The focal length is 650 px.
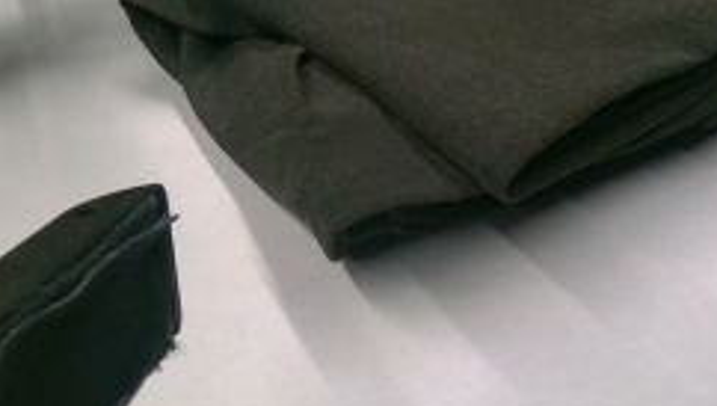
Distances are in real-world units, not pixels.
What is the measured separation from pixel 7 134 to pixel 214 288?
15.9 cm

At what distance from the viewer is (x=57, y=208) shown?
0.253m

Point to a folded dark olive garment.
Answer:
(549, 16)

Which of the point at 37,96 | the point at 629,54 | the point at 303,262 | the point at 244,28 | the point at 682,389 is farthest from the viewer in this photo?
the point at 37,96

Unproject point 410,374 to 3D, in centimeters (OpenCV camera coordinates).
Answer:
(1.3, 4.3, 16.4)

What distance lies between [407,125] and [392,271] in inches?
1.72

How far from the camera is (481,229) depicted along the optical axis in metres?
0.196

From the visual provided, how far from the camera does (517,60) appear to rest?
178 mm

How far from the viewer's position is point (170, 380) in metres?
0.179

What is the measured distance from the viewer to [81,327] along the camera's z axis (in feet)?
0.234

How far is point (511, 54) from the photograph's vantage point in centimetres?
18.2

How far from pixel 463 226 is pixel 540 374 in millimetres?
57

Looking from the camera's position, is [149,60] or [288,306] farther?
[149,60]

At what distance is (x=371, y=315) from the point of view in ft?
0.594

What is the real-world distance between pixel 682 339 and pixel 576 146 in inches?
2.18

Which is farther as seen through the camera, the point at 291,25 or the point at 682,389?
the point at 291,25

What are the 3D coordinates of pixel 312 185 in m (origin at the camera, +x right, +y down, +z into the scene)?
(-0.011, -0.005, 0.170)

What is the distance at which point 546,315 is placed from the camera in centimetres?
16.7
